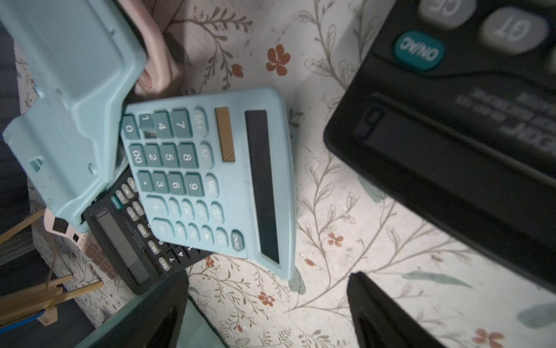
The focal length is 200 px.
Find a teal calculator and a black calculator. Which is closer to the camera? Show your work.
Teal calculator: at (207, 146), depth ~ 13.4 cm
Black calculator: at (143, 259), depth ~ 23.8 cm
Depths: 13.4 < 23.8
Closer to the camera: teal calculator
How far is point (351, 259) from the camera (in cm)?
14.8
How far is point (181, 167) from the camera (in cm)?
15.1
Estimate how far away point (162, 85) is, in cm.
14.2
